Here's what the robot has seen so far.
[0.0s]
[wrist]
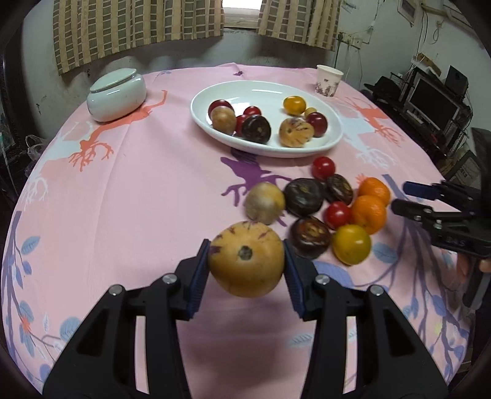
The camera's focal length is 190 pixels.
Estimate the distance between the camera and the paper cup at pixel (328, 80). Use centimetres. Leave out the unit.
37.4

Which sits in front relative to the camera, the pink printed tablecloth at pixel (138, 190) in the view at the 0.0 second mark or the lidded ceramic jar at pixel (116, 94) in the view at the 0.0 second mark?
pink printed tablecloth

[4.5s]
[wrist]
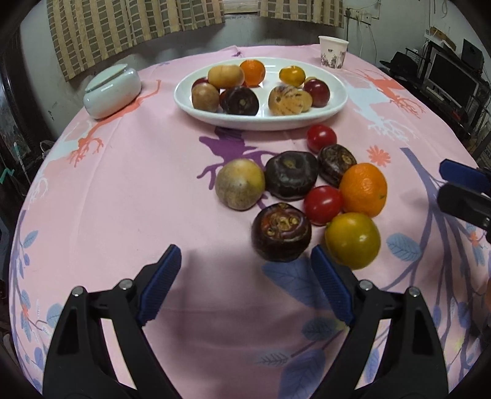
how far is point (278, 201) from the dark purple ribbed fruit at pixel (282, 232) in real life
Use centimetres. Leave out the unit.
4.0

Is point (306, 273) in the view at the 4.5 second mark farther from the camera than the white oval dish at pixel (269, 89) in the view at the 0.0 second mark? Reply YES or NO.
NO.

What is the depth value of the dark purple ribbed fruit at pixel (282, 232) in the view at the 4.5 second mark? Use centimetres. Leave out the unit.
12.0

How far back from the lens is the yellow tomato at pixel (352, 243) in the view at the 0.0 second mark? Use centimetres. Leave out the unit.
14.8

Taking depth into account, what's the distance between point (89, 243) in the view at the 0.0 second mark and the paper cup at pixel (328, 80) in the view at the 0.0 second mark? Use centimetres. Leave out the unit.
55.3

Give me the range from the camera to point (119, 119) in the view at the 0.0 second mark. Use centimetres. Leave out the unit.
29.6

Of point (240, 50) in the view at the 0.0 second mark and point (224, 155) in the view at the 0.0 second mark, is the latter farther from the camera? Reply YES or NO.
NO.

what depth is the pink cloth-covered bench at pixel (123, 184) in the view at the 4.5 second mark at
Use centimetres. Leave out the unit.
17.5

